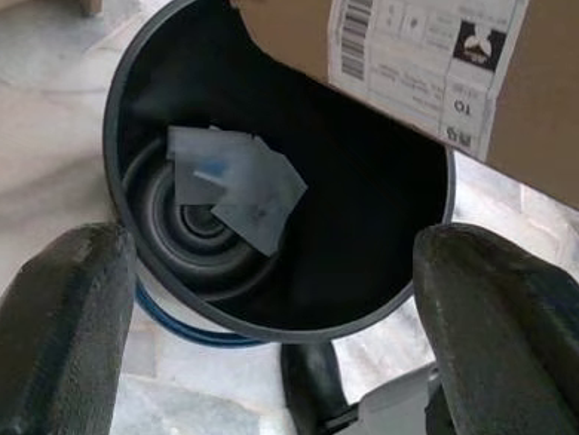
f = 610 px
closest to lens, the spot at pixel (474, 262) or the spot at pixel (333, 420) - The spot at pixel (474, 262).
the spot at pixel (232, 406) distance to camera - 68 cm.
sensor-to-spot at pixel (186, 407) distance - 66 cm.
